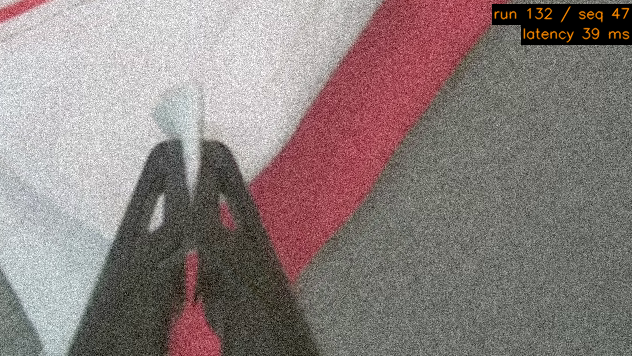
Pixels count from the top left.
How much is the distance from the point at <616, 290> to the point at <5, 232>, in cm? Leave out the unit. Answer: 22.0
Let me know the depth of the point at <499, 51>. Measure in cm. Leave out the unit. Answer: 24.1
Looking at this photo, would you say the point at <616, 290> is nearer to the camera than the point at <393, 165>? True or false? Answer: false
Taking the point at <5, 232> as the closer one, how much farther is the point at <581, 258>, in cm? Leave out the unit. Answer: 9.7
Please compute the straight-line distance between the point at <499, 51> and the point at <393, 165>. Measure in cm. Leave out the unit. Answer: 7.3
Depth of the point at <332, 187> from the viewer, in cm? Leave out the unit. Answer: 19.1
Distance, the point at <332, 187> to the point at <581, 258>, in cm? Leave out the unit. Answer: 10.6
